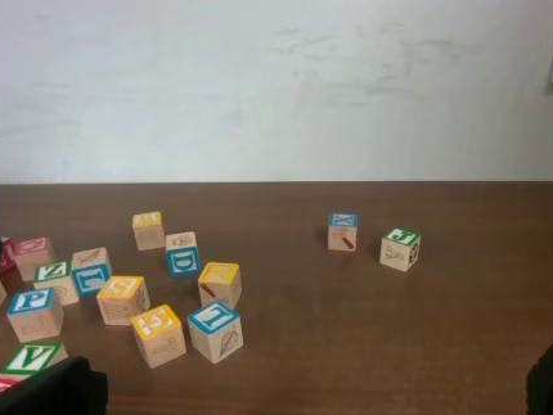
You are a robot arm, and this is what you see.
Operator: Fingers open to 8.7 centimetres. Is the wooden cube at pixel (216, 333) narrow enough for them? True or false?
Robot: True.
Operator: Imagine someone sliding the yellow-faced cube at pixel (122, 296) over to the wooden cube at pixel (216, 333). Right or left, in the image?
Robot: right
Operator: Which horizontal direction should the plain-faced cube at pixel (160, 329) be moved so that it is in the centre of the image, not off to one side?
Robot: right
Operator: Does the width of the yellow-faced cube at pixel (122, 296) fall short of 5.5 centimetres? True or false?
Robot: True.
